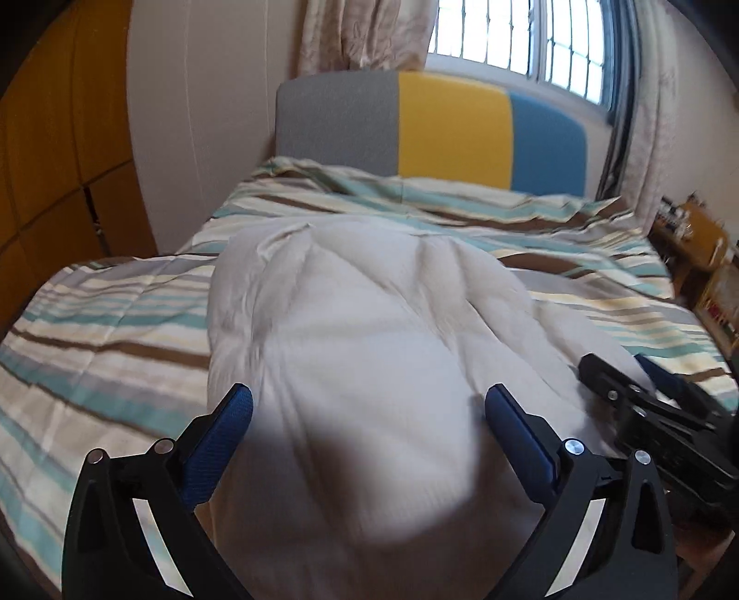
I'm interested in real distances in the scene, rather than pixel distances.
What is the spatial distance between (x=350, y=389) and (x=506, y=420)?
0.210 feet

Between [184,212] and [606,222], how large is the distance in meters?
1.801

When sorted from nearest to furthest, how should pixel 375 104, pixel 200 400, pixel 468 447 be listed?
pixel 468 447 → pixel 200 400 → pixel 375 104

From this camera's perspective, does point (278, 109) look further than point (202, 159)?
No

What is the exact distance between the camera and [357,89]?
665 mm

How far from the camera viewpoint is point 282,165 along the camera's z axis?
722 mm

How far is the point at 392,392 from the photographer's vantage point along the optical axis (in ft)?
0.385

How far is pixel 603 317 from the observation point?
302 mm

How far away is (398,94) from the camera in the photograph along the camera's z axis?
669 millimetres

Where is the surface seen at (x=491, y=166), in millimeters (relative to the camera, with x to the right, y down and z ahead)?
(377, -447, 758)

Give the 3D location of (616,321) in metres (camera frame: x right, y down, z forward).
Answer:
(0.355, 0.016, 0.299)

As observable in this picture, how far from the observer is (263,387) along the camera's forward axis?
0.390ft

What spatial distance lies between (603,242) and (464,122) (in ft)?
1.847

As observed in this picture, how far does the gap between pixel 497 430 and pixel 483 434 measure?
1.4cm

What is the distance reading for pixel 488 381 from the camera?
130 mm

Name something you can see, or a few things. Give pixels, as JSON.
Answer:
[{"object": "striped bed", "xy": [116, 333]}]

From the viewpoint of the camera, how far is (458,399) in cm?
11.9

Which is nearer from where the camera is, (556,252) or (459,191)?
(556,252)
